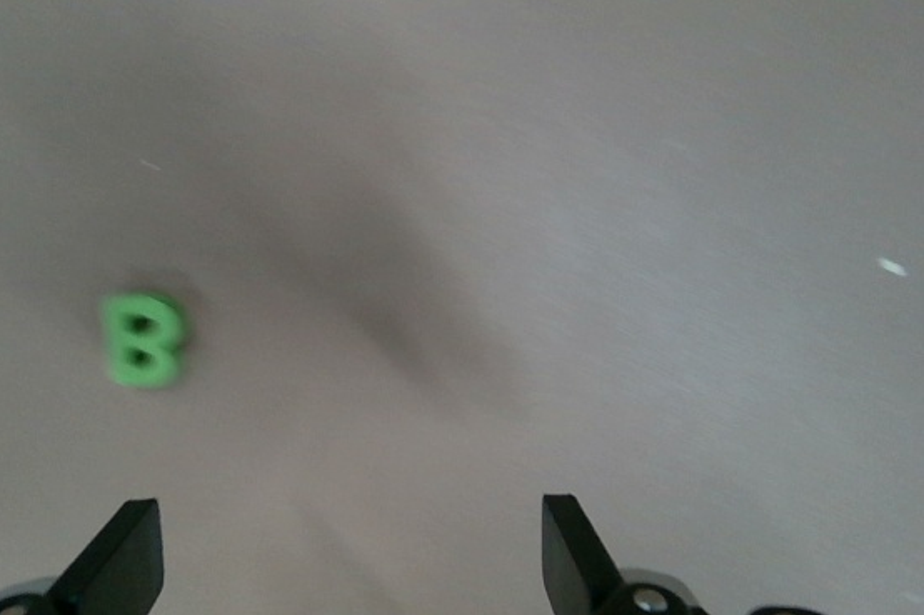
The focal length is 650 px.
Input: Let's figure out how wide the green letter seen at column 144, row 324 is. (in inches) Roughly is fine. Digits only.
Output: 1
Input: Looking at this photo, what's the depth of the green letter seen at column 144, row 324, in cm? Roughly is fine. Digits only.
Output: 22
